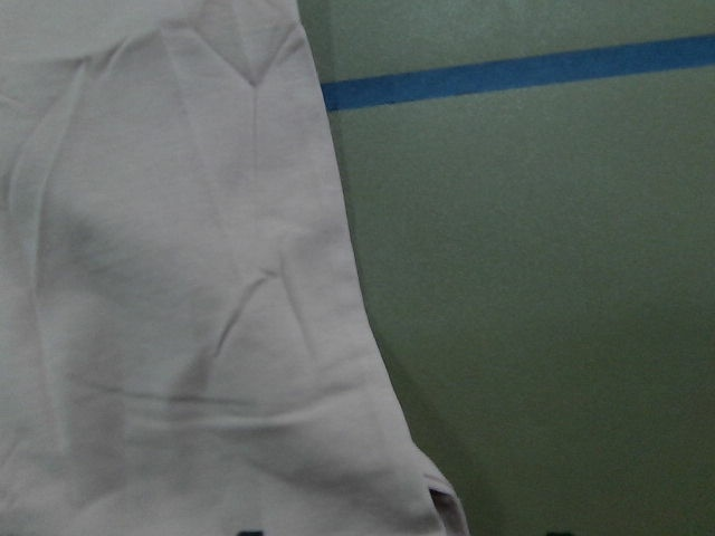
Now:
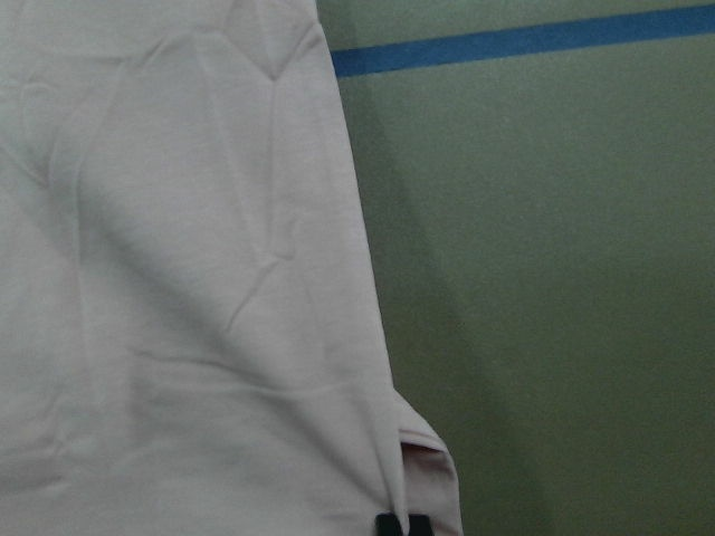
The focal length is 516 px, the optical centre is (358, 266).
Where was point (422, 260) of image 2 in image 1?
[443, 307]
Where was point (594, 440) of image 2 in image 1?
[633, 503]
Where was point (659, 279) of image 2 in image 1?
[700, 327]
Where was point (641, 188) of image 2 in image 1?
[678, 227]
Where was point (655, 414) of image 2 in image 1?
[698, 474]
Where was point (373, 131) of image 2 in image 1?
[387, 166]
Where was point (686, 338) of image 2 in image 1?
out of view
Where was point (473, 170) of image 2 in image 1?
[496, 208]
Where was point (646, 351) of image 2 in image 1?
[687, 405]
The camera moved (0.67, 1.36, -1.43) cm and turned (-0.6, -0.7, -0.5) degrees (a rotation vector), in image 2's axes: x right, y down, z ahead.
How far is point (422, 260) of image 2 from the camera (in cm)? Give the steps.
In image 1: (443, 307)
Lens distortion: small
Corrected for the turn = (443, 307) rotated by (0.6, 0.7, 0.5) degrees = (449, 302)
Shift in y = 302 - 260 = 42 px
Pixels from centre = 302 - 266 = 36 px
Depth = (focal length * move down - pixels from centre * move ahead) / shift = (516 * 1.36 - 36 * (-1.43)) / 42 = (701.76 - (-51.48)) / 42 = 753.24 / 42 = 17.9 cm
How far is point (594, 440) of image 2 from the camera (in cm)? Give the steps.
In image 1: (633, 503)
Lens distortion: small
Corrected for the turn = (633, 503) rotated by (0.6, 0.7, 0.5) degrees = (638, 500)
Shift in y = 500 - 440 = 60 px
Pixels from centre = 500 - 266 = 234 px
Depth = (focal length * move down - pixels from centre * move ahead) / shift = (516 * 1.36 - 234 * (-1.43)) / 60 = (701.76 - (-334.62)) / 60 = 1036.38 / 60 = 17.3 cm
